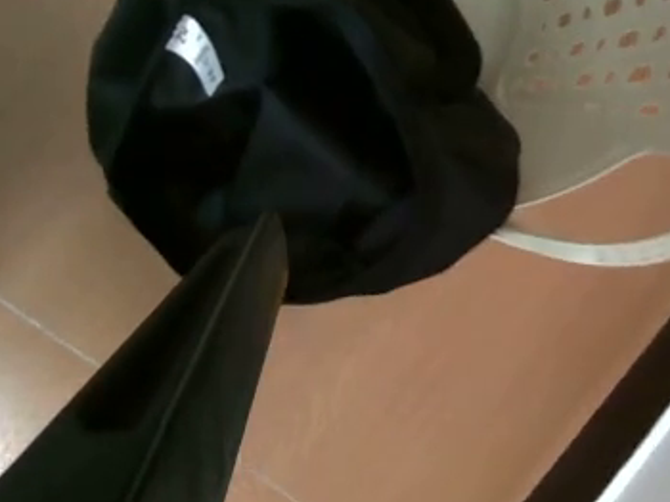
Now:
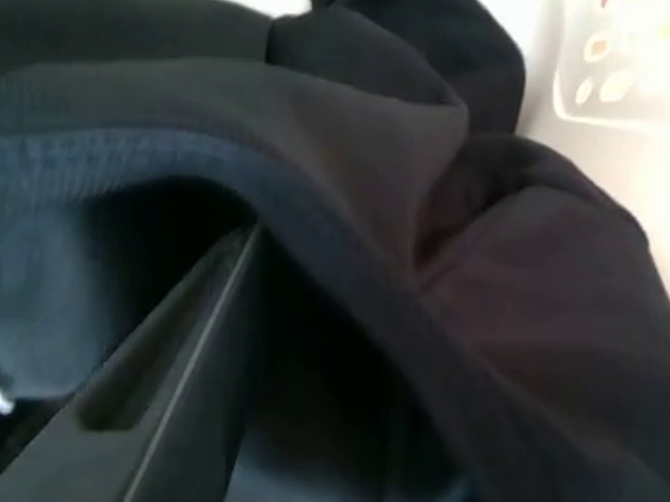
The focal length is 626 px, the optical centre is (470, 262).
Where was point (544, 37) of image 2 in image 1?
[508, 37]
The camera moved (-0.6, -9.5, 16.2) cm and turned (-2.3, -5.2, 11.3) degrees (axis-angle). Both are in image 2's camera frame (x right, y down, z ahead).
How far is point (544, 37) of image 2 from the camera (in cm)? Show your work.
In image 1: (508, 37)
Lens distortion: small
Corrected for the turn = (508, 37) rotated by (2.3, 5.2, -11.3) degrees = (518, -2)
Shift in y = -2 - 37 = -39 px
Pixels from centre = -2 - 262 = -264 px
Depth = (focal length * move down - pixels from centre * move ahead) / shift = (626 * (-9.5) - (-264) * 16.2) / (-39) = (-5947 - (-4276.8)) / (-39) = -1670.2 / (-39) = 42.8 cm
